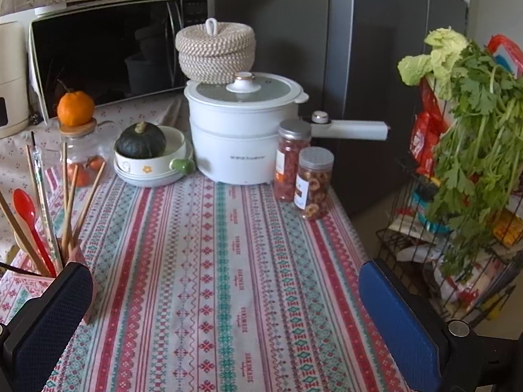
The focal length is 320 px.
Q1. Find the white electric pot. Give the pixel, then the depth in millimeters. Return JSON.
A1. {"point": [243, 135], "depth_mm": 571}

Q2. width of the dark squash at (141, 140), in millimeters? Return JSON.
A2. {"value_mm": 106}

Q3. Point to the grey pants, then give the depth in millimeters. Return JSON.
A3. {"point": null, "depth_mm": null}

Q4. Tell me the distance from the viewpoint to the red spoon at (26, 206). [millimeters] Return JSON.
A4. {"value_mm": 324}

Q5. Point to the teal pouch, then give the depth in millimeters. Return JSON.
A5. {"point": null, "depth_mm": null}

